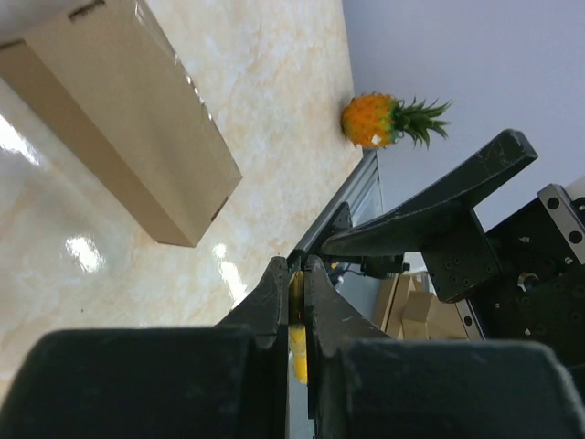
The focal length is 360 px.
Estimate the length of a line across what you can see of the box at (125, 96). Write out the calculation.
Physical size ≈ 18.0 cm
Endpoints: (52, 18), (225, 202)
Size in pixels = √((225 - 52)² + (202 - 18)²) = 253 px
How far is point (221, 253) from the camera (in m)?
0.417
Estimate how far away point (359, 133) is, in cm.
65.7
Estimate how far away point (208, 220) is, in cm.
31.9
